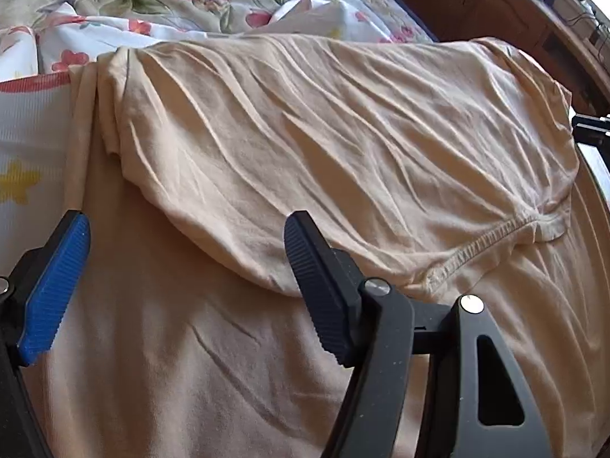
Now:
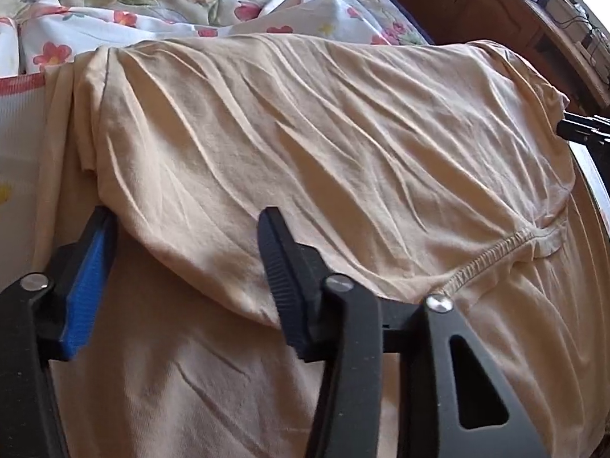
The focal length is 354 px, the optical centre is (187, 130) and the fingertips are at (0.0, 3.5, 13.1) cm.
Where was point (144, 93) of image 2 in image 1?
[162, 86]
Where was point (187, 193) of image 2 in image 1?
[202, 173]
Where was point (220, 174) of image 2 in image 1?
[231, 158]
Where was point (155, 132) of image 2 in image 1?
[173, 120]
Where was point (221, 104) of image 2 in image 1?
[231, 96]
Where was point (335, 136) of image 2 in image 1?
[338, 124]
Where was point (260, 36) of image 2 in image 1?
[267, 36]
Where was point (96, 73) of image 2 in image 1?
[118, 69]
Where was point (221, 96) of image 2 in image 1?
[232, 89]
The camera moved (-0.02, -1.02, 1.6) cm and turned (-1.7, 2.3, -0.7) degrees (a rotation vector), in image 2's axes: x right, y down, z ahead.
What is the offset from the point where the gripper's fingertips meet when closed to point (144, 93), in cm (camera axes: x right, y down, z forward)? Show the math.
Same point in image 1: (162, 86)
Lens distortion: small
Corrected for the turn = (162, 86) rotated by (1.7, -2.3, 0.7) degrees = (148, 75)
Shift in y = 75 - 93 = -18 px
Pixels from centre = 75 - 130 = -55 px
Depth = (focal length * move down - pixels from centre * move ahead) / shift = (354 * (-1.02) - (-55) * 1.6) / (-18) = (-361.08 - (-88)) / (-18) = -273.08 / (-18) = 15.2 cm
Right of the camera = (x - centre x) * depth / focal length = (144 - 187) * 15.2 / 354 = -1.8 cm
Down from the camera = (y - centre y) * depth / focal length = (93 - 130) * 15.2 / 354 = -1.6 cm
From the fingertips = (right, down, depth) - fingertips = (-1.8, -1.6, 15.2) - (0.0, 3.5, 13.1) = (-1.8, -5.1, 2.1) cm
If I closed now, would that point be between the fingertips? no
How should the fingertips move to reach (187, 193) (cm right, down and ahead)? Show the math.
Same point in image 1: (202, 173)
Lens distortion: small
Corrected for the turn = (202, 173) rotated by (1.7, -2.3, 0.7) degrees = (187, 162)
Shift in y = 162 - 193 = -31 px
Pixels from centre = 162 - 130 = 32 px
Depth = (focal length * move down - pixels from centre * move ahead) / shift = (354 * (-1.02) - 32 * 1.6) / (-31) = (-361.08 - 51.2) / (-31) = -412.28 / (-31) = 13.3 cm
Right of the camera = (x - centre x) * depth / focal length = (187 - 187) * 13.3 / 354 = 0.0 cm
Down from the camera = (y - centre y) * depth / focal length = (193 - 130) * 13.3 / 354 = 2.4 cm
From the fingertips = (right, down, depth) - fingertips = (0.0, 2.4, 13.3) - (0.0, 3.5, 13.1) = (0.0, -1.1, 0.2) cm
If I closed now, would that point be between the fingertips? maybe
